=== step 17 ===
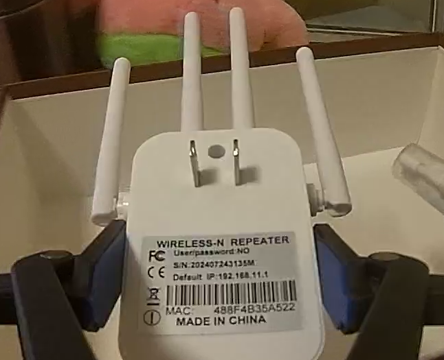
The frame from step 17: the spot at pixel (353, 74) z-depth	37.7 cm
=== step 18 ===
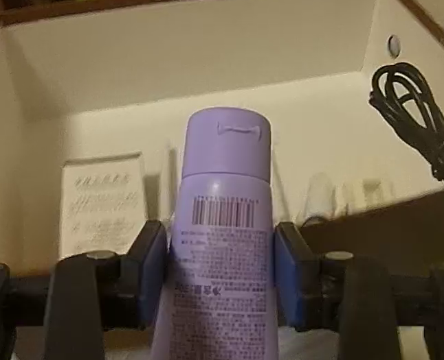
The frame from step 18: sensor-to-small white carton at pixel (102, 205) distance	34.3 cm
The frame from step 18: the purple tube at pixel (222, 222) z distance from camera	14.5 cm
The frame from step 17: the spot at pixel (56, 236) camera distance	38.1 cm
